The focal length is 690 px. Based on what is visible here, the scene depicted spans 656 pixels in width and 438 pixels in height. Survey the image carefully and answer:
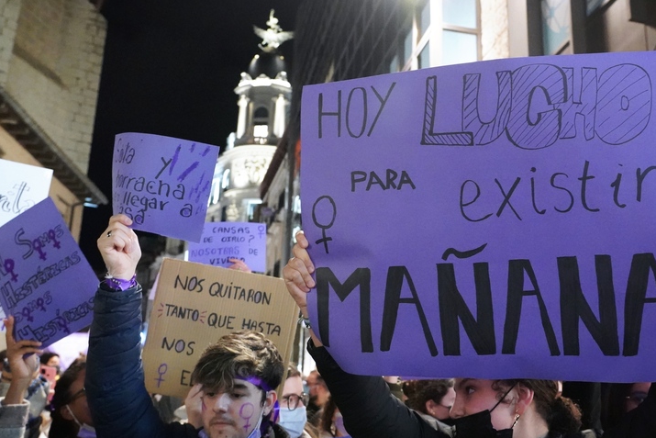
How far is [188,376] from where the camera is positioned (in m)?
3.67

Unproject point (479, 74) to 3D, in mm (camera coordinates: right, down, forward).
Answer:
(459, -437, 2084)

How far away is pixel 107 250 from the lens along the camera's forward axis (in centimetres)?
252

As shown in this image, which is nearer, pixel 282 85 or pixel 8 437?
pixel 8 437

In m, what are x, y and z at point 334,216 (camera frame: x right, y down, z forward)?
(0.02, -0.01, 2.10)

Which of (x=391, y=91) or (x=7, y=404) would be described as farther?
(x=7, y=404)

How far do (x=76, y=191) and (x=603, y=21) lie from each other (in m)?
22.2

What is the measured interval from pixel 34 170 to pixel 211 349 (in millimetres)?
2548

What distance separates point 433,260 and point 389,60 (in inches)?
626

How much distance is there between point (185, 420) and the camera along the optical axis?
4417 millimetres

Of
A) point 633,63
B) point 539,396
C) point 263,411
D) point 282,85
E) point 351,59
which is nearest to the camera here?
point 633,63

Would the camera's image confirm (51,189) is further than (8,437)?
Yes

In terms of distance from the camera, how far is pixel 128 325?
246 cm

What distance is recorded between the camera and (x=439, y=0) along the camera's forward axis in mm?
12257

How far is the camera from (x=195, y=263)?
3.82 m

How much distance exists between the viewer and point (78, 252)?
357 centimetres

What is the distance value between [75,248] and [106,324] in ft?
4.17

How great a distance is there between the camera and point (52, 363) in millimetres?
6186

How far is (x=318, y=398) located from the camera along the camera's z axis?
19.2 ft

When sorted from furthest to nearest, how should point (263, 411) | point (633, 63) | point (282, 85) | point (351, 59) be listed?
point (282, 85) > point (351, 59) > point (263, 411) > point (633, 63)

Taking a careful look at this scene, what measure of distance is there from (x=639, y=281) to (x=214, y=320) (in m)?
2.48

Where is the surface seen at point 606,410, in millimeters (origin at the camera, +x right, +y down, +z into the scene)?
(1205, 829, 2931)

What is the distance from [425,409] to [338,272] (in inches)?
75.0
